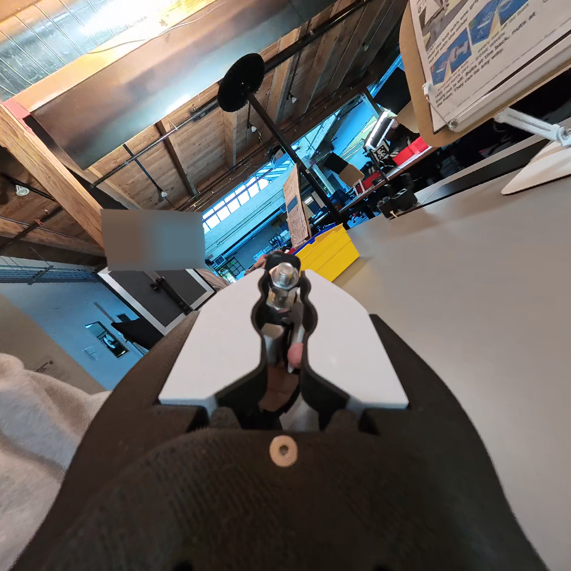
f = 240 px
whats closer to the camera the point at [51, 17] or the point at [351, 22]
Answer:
The point at [51, 17]
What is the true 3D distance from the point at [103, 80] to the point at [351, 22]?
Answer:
5.03 m
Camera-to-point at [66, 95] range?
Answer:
1.97 m
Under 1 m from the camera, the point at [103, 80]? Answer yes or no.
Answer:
No
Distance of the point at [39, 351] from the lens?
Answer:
3.08 m
